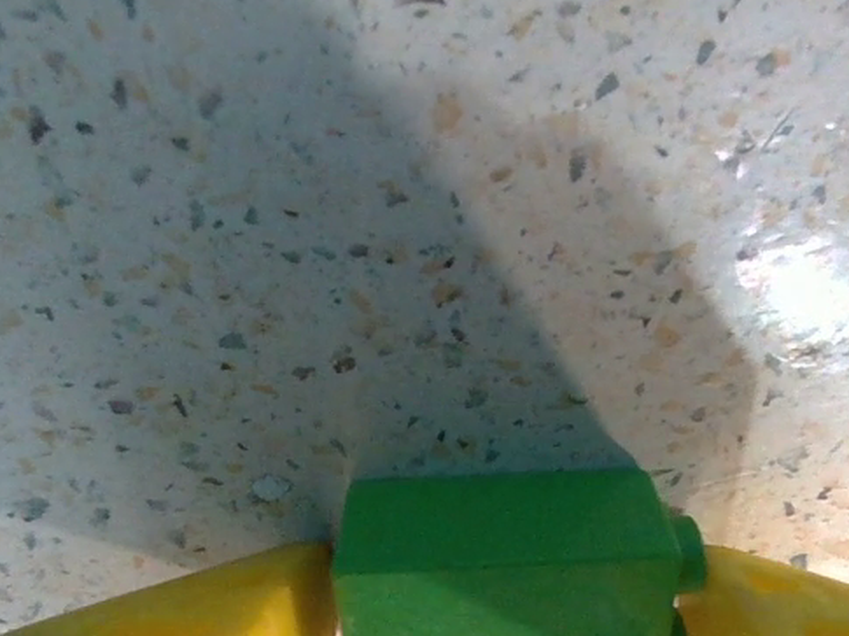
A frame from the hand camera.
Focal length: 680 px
### how far is the green brick located at (498,612) away from the gripper tips
Tell me briefly.
16 millimetres.

